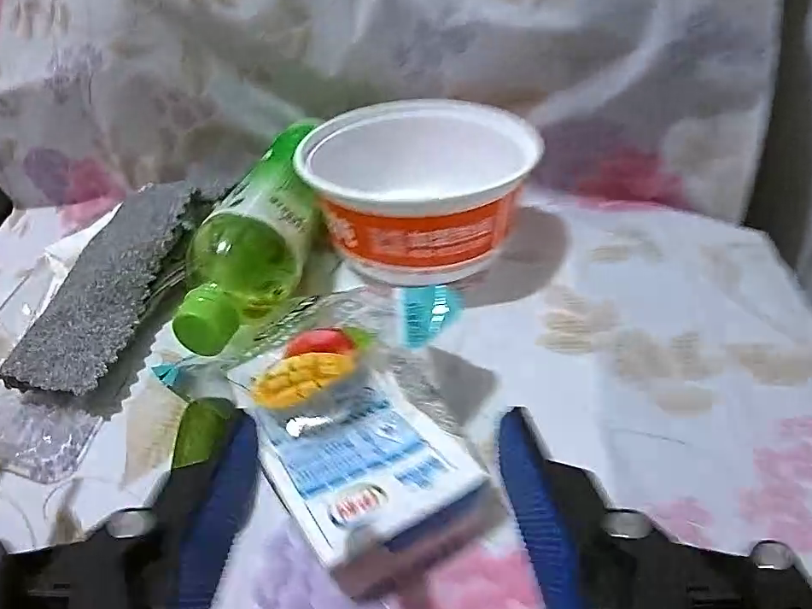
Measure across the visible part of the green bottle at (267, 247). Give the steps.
Physical size ≈ 6.2 cm
Opposite edges: (216, 206), (301, 275)
Size in pixels = √((301 - 216)² + (275 - 206)²) = 109 px
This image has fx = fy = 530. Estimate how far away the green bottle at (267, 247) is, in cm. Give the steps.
Depth = focal length · physical size / size in pixels = 530 · 6.2 / 109 = 30.1 cm
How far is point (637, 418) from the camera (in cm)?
21.7
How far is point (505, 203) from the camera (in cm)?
27.9
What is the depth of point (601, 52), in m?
0.307
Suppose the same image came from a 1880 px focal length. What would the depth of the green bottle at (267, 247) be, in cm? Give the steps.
Depth = focal length · physical size / size in pixels = 1880 · 6.2 / 109 = 106.9 cm
